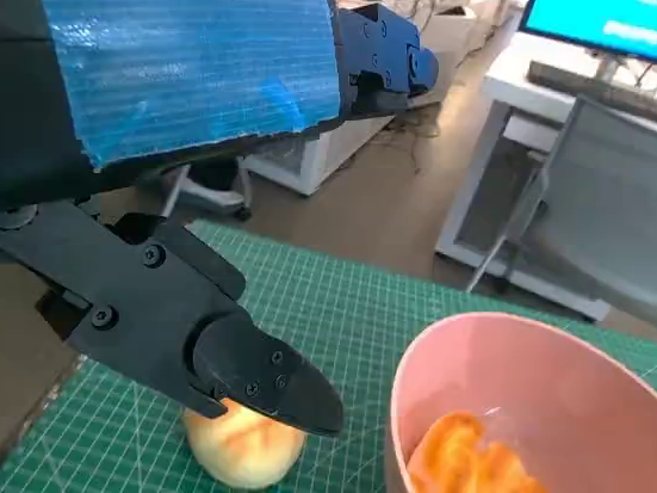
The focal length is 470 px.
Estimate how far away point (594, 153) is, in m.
0.86
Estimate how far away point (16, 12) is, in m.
0.05
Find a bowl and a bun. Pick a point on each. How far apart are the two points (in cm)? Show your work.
Bowl: at (563, 387), depth ~ 31.0 cm
Bun: at (242, 450), depth ~ 26.2 cm
Gap in the image plane ~ 20.4 cm
Depth gap = 31.0 - 26.2 = 4.8 cm
Distance = sqrt(gap in the image plane**2 + depth gap**2) = sqrt(20.4**2 + 4.8**2) = 21.0 cm
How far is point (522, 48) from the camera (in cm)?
126.7
